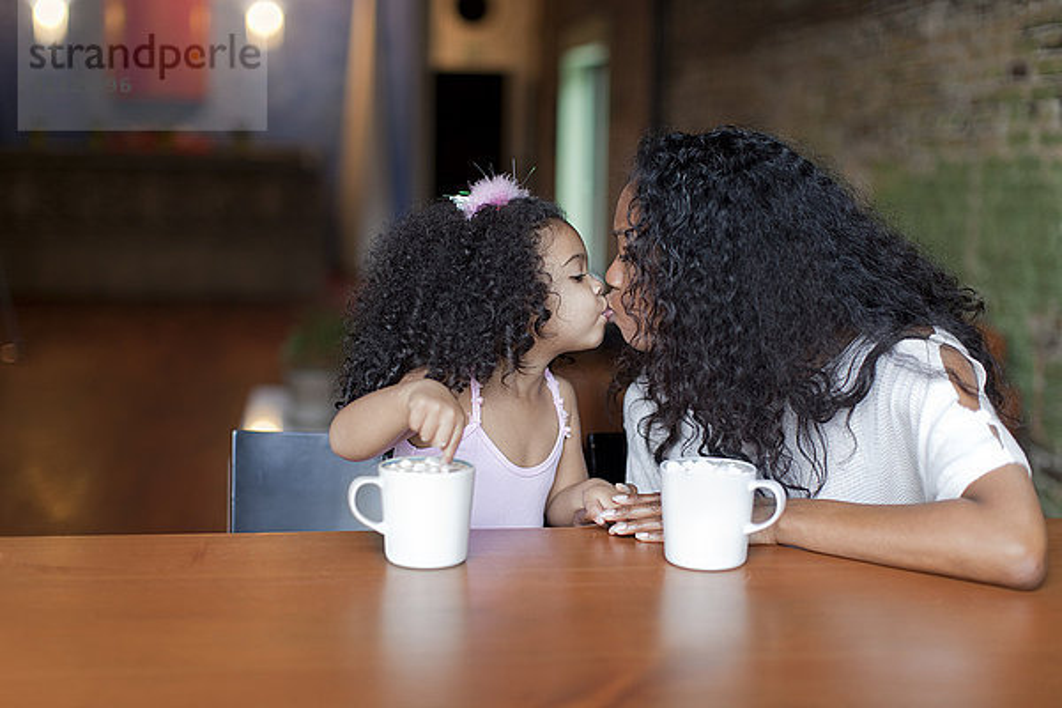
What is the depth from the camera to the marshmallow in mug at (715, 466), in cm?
117.9
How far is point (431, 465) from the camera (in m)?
1.16
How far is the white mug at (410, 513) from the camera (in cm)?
112.2
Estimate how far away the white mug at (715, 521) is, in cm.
113.8
